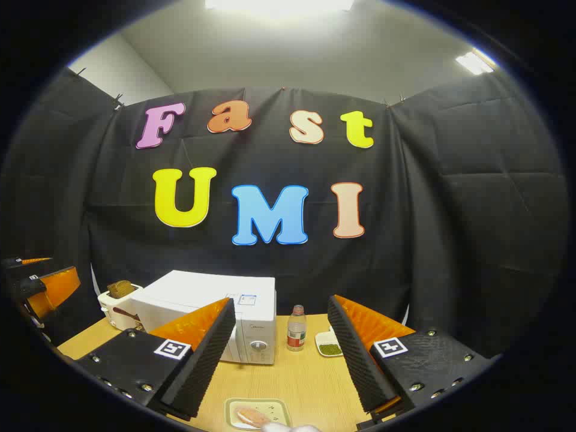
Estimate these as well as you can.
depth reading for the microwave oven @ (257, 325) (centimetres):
37.8
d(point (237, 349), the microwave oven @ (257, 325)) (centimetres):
13.2
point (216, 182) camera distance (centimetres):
82.9
